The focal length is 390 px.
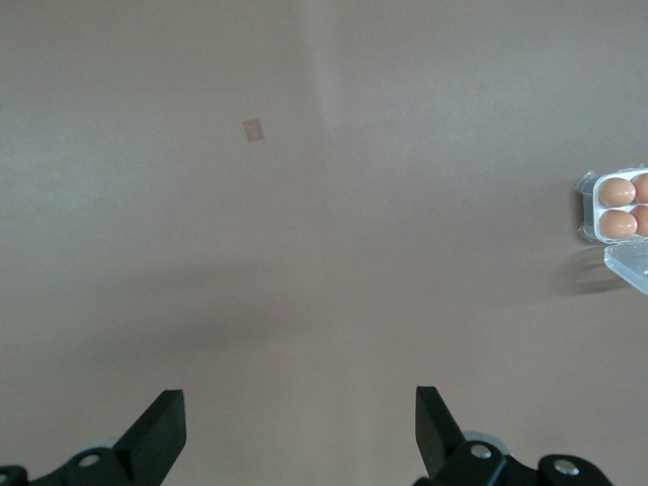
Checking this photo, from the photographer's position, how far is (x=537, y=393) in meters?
0.634

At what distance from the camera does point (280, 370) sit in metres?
0.618

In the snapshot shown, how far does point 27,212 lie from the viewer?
568 millimetres

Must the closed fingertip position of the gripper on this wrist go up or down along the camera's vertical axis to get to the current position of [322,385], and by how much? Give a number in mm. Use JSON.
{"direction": "down", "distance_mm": 157}

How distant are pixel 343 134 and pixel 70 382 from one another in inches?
22.54

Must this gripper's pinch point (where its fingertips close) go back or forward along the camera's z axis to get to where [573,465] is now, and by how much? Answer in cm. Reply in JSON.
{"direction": "back", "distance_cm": 7.2}

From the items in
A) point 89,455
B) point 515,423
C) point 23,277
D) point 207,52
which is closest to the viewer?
point 89,455

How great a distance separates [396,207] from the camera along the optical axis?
1.895 feet

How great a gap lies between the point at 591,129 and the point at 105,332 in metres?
0.787

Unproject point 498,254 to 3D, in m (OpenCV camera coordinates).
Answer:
(0.260, 0.011, 0.593)

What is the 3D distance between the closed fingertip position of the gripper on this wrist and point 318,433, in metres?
0.533

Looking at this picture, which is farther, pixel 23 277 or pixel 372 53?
pixel 23 277

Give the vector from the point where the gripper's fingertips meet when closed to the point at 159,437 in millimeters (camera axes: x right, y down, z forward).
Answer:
(-45, 0, -37)

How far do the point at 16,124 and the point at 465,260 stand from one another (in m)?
0.675

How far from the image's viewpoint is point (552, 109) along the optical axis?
558 mm

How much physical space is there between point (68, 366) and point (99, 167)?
1.034 ft

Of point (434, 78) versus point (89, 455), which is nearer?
point (89, 455)

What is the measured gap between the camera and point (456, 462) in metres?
0.100

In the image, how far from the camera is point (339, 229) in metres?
0.582

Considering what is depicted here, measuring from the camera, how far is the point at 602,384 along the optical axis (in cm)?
63.3

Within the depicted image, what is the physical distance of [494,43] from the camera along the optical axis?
54.0 centimetres

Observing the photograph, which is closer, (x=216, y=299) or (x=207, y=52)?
(x=207, y=52)

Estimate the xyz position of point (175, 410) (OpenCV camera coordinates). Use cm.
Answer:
(-5.5, 5.9, 14.1)

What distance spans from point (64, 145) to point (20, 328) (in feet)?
0.954

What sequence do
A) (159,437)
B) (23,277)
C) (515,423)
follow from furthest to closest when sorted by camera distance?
(515,423)
(23,277)
(159,437)

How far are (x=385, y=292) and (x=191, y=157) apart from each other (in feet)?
1.136

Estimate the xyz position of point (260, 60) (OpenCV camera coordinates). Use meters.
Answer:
(-0.092, -0.258, 0.539)
